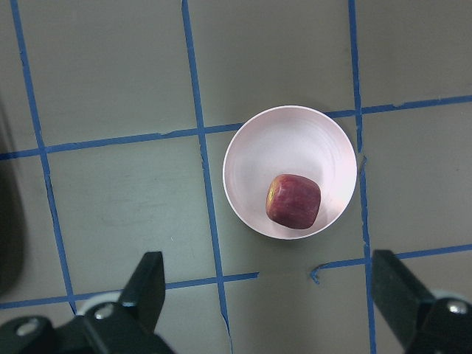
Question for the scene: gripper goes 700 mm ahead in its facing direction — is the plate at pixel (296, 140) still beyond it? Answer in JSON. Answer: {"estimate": false}
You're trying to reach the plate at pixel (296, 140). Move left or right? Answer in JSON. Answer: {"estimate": "right"}
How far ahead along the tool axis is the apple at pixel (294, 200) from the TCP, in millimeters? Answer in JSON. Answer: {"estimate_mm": 290}
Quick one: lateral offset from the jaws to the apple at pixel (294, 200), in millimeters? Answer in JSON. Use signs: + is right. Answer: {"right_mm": 51}
